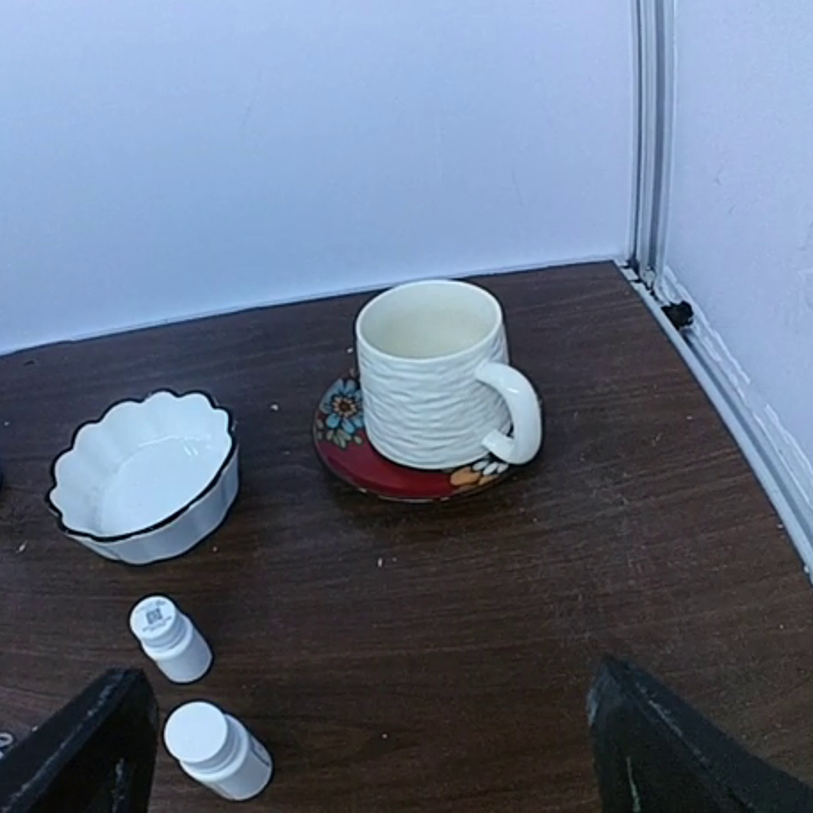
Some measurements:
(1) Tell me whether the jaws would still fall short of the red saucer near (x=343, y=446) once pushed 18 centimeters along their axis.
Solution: yes
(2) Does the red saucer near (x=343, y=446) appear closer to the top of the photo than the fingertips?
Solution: Yes.
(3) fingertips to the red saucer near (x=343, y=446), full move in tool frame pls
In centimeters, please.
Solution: Go 1.5 centimeters to the left, 11.8 centimeters down and 29.5 centimeters forward.
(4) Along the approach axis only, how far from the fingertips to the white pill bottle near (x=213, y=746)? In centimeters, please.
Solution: 7.0 centimeters forward.
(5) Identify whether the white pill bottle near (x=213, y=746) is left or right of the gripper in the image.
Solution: My answer: left.
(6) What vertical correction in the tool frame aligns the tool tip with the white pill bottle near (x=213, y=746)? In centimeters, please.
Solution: Go 13.3 centimeters down.
